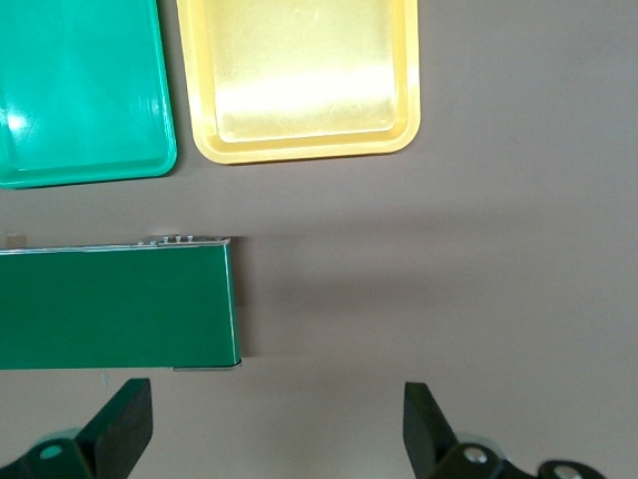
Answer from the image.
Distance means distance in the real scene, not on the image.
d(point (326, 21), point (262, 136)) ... 15.2 cm
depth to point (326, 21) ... 49.5 cm
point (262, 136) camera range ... 52.7 cm
